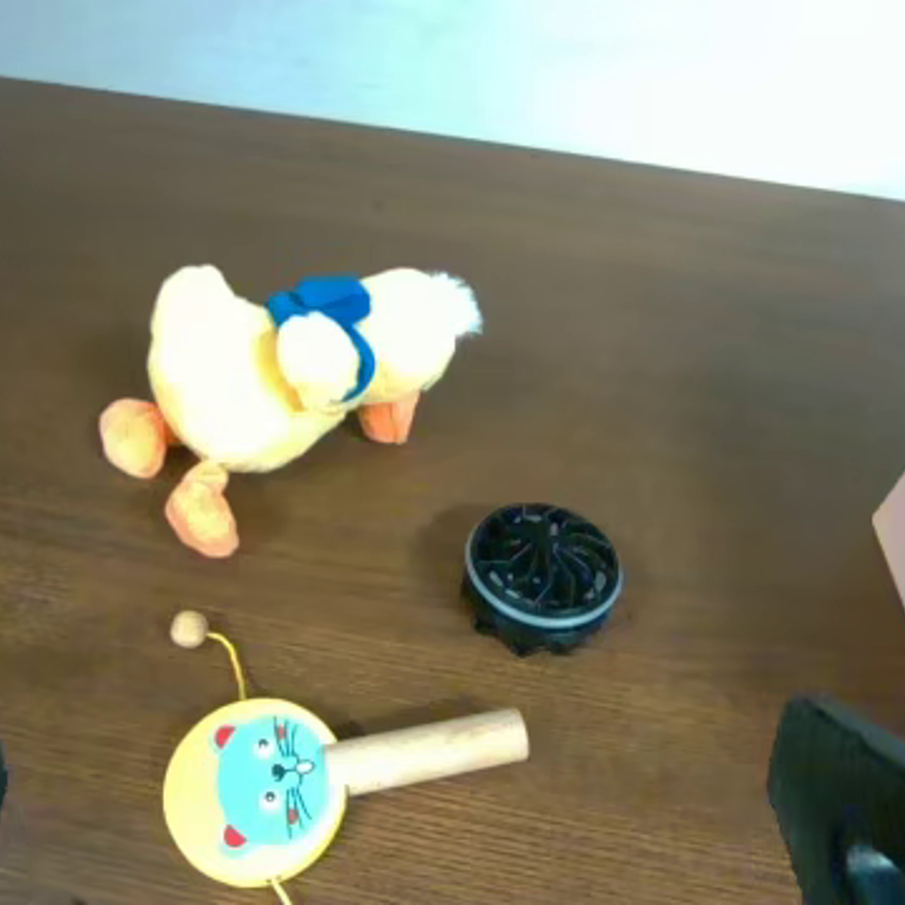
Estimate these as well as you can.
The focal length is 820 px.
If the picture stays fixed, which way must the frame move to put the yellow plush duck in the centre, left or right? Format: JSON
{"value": "left"}

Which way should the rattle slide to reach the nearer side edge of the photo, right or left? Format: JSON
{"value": "left"}

